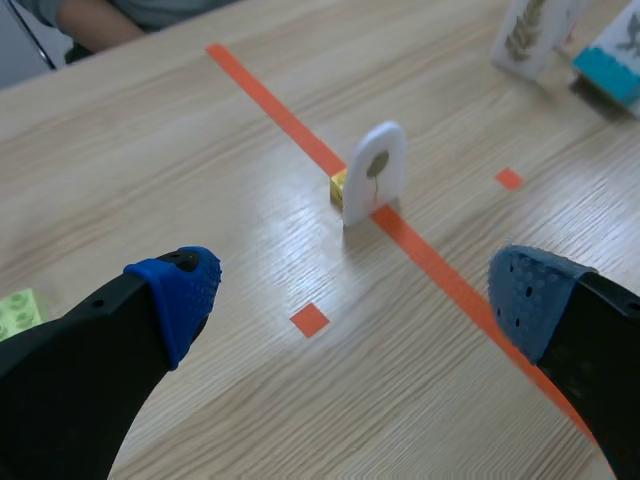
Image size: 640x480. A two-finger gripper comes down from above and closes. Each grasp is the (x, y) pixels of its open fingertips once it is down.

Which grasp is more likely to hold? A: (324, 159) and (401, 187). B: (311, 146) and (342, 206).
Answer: A

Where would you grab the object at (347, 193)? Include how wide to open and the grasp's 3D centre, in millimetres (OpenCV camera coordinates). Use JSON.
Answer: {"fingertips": [[324, 188], [418, 141]], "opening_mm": 83, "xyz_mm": [36, -61, 281]}

